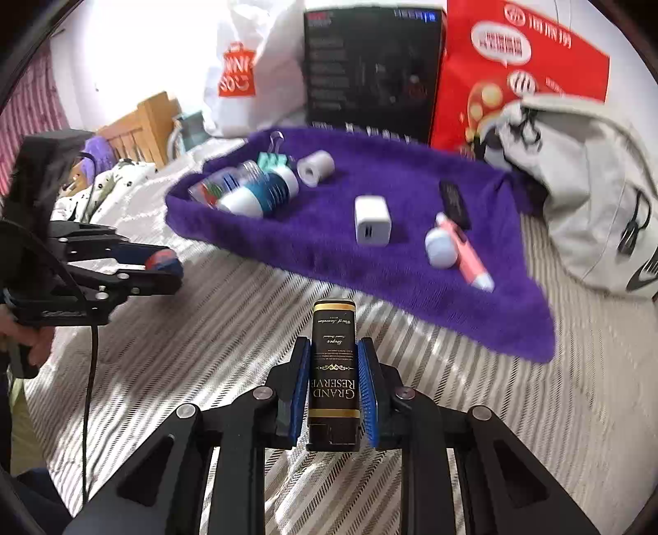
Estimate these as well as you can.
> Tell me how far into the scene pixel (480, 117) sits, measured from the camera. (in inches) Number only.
8.8
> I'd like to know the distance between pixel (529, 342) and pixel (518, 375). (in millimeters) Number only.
23
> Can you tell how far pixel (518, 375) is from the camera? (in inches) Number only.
5.0
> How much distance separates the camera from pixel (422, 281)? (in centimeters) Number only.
13.9
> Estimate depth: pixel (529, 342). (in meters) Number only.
0.129
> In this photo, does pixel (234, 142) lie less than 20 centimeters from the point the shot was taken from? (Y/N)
N.
